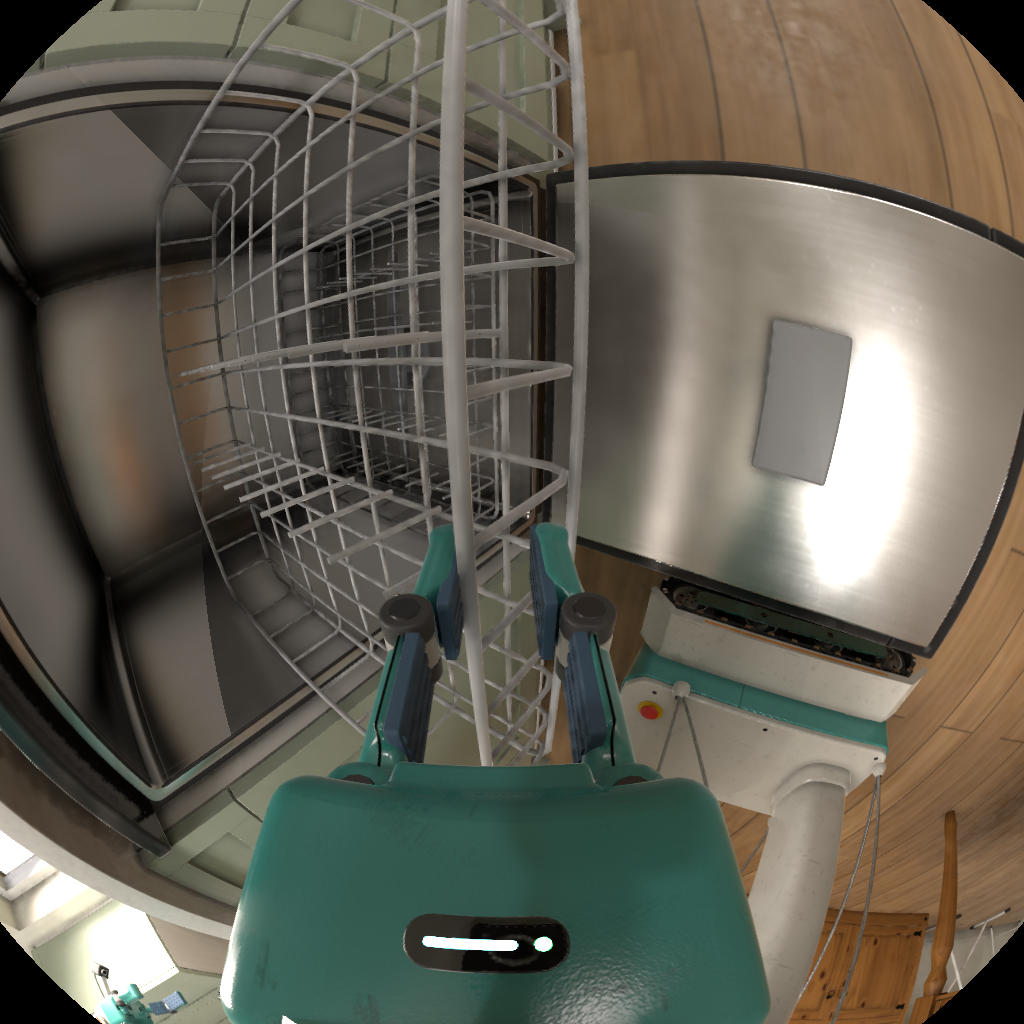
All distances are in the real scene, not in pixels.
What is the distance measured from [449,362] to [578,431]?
0.272 feet

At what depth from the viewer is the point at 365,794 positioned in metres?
0.044

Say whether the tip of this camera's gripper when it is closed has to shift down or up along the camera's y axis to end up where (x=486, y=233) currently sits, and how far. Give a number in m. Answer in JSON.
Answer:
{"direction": "up", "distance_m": 0.094}

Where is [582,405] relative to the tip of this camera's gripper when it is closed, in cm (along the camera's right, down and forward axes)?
(3.3, -6.5, 2.1)

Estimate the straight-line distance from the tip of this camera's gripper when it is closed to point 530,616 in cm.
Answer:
60.1

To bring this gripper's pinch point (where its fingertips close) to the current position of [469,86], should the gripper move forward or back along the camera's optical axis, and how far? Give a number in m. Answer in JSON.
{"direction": "back", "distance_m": 0.076}

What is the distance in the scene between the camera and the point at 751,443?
41.6cm

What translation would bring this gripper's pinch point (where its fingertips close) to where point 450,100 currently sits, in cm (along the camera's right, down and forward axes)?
(-1.0, -12.0, -7.8)

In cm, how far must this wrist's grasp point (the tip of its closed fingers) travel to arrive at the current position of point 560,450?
47.4

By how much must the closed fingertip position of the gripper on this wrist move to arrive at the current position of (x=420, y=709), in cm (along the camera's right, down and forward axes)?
(-1.8, 2.6, -4.8)

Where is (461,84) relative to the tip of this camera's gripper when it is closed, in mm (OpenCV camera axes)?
(-8, -126, -80)

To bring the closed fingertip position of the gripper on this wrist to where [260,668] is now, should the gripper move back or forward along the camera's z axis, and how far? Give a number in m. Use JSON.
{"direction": "forward", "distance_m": 0.233}

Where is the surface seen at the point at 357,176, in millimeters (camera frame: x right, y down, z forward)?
(-193, -420, 342)

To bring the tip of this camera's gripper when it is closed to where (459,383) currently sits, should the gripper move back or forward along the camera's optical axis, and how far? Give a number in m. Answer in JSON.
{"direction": "back", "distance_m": 0.043}

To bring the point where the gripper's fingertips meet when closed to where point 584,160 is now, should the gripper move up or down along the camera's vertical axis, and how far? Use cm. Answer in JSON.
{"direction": "up", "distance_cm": 15.8}

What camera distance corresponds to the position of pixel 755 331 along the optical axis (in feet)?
1.187

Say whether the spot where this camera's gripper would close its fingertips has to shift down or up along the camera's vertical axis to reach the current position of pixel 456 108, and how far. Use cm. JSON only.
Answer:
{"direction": "up", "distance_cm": 11.8}

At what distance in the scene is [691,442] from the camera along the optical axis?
46.4 centimetres

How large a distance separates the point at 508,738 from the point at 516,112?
0.878ft

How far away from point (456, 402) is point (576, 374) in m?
0.074
